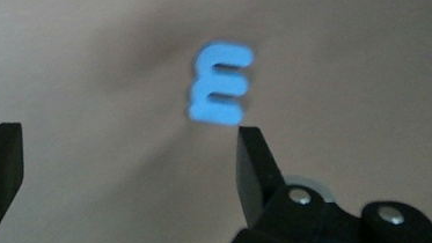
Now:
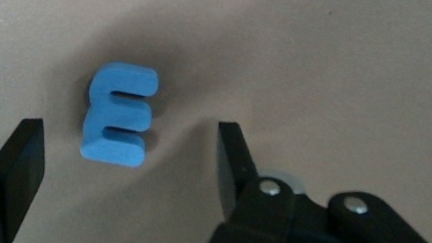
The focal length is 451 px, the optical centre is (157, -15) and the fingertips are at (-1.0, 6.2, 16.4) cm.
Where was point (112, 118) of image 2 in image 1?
[214, 85]
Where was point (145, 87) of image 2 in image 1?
[241, 60]
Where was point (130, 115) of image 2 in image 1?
[229, 82]
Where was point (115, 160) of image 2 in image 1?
[217, 120]
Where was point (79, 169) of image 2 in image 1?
[183, 130]
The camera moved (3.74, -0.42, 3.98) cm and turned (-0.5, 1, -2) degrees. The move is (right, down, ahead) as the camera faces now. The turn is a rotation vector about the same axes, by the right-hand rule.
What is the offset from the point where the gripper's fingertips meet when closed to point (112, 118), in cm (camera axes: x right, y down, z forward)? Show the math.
Same point in image 1: (214, 85)
Lens distortion: small
Corrected for the turn = (214, 85) rotated by (0.5, -1, 2) degrees = (202, 82)
Parallax in x = 202 - 112 = 90 px
Pixels from centre = 202 - 157 = 45 px
Depth = (focal length * move right - pixels from centre * move ahead) / parallax = (451 * 3.74 - 45 * 3.98) / 90 = (1686.74 - 179.1) / 90 = 1507.64 / 90 = 16.8 cm
Right of the camera = (x - centre x) * depth / focal length = (112 - 157) * 16.8 / 451 = -1.7 cm
Down from the camera = (y - centre y) * depth / focal length = (118 - (-15)) * 16.8 / 451 = 5.0 cm
From the fingertips = (right, down, depth) - fingertips = (-1.7, 5.0, 16.8) - (-1.0, 6.2, 16.4) = (-0.7, -1.2, 0.4) cm
Between the fingers? maybe
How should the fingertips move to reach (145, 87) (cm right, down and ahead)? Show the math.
Same point in image 1: (241, 60)
Lens distortion: small
Corrected for the turn = (241, 60) rotated by (0.5, -1, 2) degrees = (230, 58)
Parallax in x = 230 - 145 = 85 px
Pixels from centre = 230 - 157 = 73 px
Depth = (focal length * move right - pixels from centre * move ahead) / parallax = (451 * 3.74 - 73 * 3.98) / 85 = (1686.74 - 290.54) / 85 = 1396.2 / 85 = 16.4 cm
Right of the camera = (x - centre x) * depth / focal length = (145 - 157) * 16.4 / 451 = -0.4 cm
Down from the camera = (y - centre y) * depth / focal length = (87 - (-15)) * 16.4 / 451 = 3.7 cm
From the fingertips = (right, down, depth) - fingertips = (-0.4, 3.7, 16.4) - (-1.0, 6.2, 16.4) = (0.6, -2.5, 0.0) cm
Between the fingers? no
